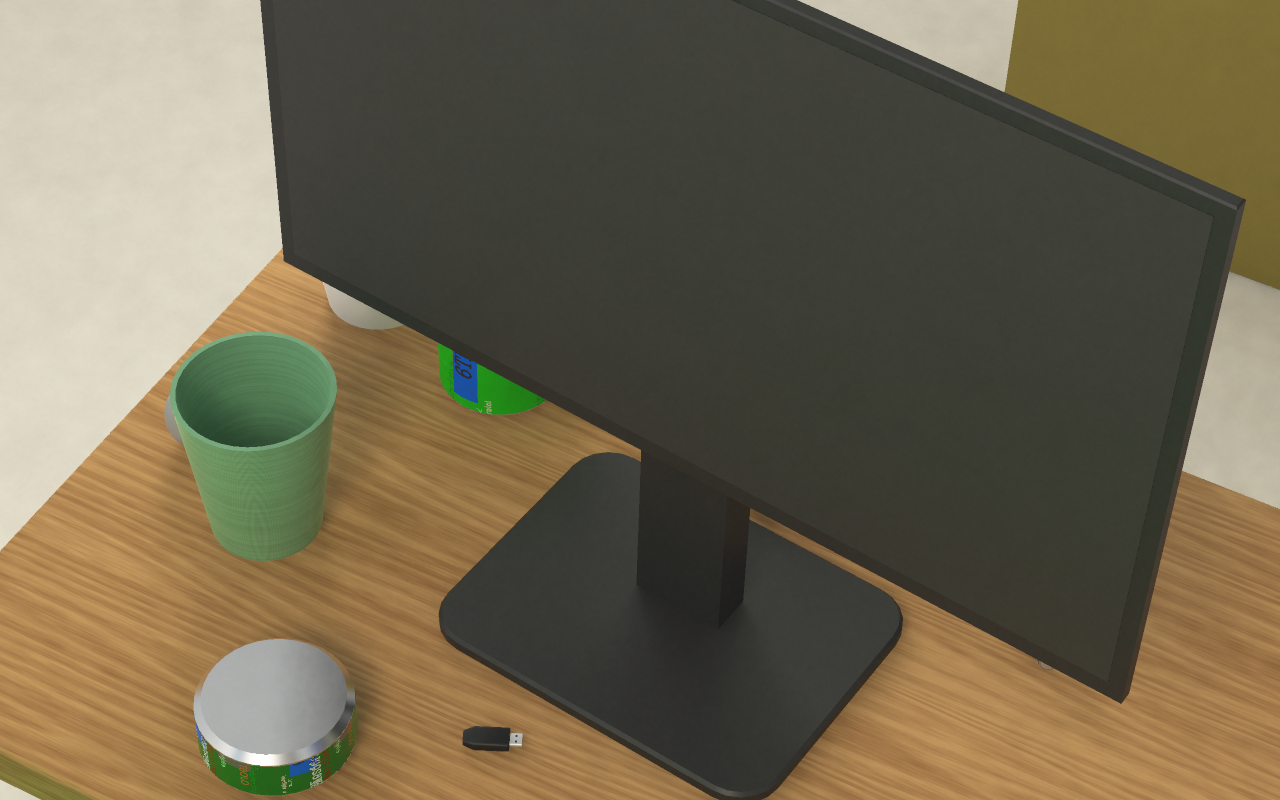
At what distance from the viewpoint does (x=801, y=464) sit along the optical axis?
56.58 inches

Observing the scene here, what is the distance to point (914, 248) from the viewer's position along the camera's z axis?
50.92 inches

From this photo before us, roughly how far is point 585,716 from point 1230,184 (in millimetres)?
1635

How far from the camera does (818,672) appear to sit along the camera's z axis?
1.568 m

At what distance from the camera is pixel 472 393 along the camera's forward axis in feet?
5.560

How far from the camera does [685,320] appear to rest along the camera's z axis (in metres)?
1.423

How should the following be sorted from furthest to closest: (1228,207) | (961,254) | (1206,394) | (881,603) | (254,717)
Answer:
(1206,394), (881,603), (254,717), (961,254), (1228,207)

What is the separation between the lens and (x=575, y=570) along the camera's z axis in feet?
5.297

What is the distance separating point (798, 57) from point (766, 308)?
0.519 feet

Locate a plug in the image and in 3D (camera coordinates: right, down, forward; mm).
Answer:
(491, 738), at (-79, 181, 1536)

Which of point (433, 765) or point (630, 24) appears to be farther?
point (433, 765)

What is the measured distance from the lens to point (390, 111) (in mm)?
1462

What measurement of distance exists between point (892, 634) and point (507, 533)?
0.226 metres

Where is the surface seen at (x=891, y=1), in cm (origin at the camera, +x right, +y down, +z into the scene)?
(29.6, -46.9, 338.5)

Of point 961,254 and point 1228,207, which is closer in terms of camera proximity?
point 1228,207

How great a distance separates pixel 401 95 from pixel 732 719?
0.379m

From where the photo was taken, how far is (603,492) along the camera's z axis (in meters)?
1.656

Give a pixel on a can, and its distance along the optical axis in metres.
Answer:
(275,717), 1.507 metres

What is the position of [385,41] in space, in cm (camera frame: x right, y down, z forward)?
(-12.6, -17.8, 143.0)
